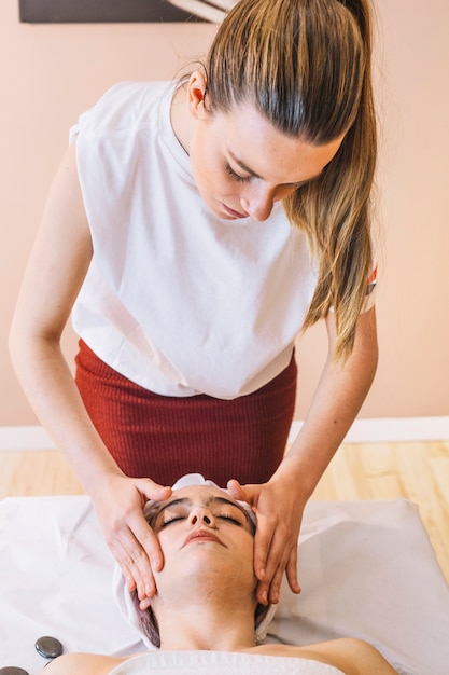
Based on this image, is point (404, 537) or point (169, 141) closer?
point (169, 141)

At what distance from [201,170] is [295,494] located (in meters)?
0.64

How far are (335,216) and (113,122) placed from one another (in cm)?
41

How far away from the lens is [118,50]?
2963 millimetres

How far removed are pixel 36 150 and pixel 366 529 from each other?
65.6 inches

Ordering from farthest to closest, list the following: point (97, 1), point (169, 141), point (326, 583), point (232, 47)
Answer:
1. point (97, 1)
2. point (326, 583)
3. point (169, 141)
4. point (232, 47)

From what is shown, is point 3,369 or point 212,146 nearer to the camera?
point 212,146

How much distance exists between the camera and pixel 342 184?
148 centimetres

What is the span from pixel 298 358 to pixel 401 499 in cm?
119

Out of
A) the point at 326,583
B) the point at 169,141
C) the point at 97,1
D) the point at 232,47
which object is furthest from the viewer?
the point at 97,1

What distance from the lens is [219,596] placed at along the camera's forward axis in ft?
5.44

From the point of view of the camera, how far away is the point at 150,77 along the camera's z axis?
117 inches

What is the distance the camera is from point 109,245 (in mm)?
1662

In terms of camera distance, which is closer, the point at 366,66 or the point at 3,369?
the point at 366,66

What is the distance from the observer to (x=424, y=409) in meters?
3.53

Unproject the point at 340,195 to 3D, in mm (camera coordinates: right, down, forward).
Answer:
(178, -217, 1484)

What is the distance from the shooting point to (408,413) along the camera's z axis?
11.6 feet

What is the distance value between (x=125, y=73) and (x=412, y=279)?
1171 mm

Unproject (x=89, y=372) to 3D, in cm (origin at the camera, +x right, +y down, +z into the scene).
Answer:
(-28, 7, 198)

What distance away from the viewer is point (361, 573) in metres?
1.96

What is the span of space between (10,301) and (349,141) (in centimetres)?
201

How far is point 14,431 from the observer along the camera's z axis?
342 cm

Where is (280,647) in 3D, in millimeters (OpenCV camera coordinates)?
(93, 512, 1602)
